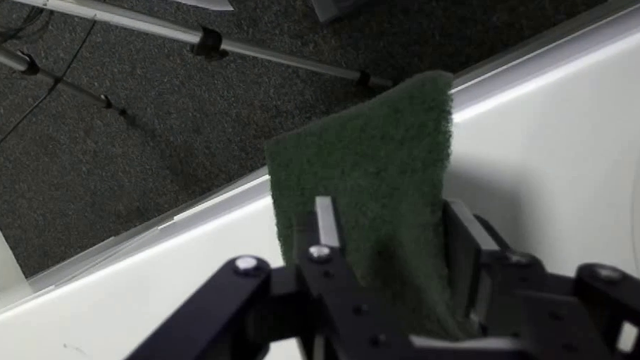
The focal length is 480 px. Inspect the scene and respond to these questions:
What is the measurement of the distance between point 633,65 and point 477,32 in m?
0.89

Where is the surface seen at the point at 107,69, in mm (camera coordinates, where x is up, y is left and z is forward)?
(316, 607, 1330)

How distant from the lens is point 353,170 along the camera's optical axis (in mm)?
182

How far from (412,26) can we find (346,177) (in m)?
0.96

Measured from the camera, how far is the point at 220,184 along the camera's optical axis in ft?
4.29

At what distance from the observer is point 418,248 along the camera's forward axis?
0.17 metres

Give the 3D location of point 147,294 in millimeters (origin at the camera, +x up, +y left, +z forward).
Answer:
(-75, 112, 304)

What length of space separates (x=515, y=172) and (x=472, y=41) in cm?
89.0

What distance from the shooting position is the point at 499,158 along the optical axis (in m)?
0.23

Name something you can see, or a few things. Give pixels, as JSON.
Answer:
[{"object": "cloth", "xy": [362, 157]}]

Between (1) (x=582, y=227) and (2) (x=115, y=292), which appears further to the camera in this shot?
(2) (x=115, y=292)

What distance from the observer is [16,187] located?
1.55m

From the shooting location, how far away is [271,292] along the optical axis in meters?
0.12

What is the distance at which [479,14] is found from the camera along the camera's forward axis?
3.350ft

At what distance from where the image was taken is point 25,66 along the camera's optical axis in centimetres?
78.9

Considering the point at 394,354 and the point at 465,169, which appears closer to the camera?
the point at 394,354

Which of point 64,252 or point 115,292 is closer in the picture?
point 115,292

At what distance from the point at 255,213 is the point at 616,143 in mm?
171
